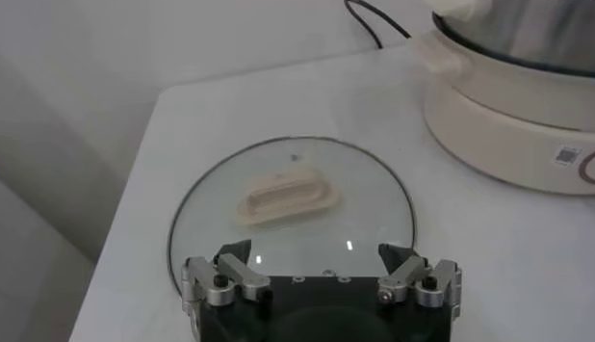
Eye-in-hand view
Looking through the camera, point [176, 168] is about 17.8 inches away.
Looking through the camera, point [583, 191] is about 13.3 inches away.
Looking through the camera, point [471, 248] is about 12.6 inches away.
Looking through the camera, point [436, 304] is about 5.8 inches away.
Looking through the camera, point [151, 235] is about 14.7 inches away.
